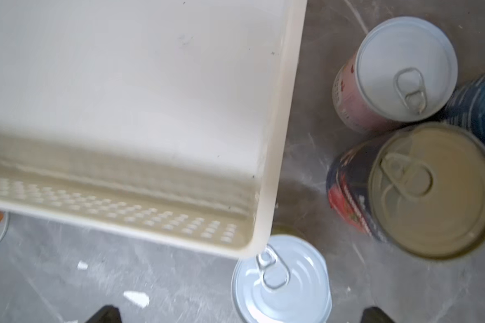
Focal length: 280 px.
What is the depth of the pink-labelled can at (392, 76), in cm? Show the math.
Physical size ≈ 7.0 cm
Endpoints: (358, 50), (437, 111)
Apparent size = √((437 - 358)² + (111 - 50)²) = 100 px
Distance = focal length · physical size / apparent size = 280 · 7.0 / 100 = 19.6 cm
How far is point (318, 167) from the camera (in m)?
0.262
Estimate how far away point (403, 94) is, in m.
0.203
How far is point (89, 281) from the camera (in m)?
0.274
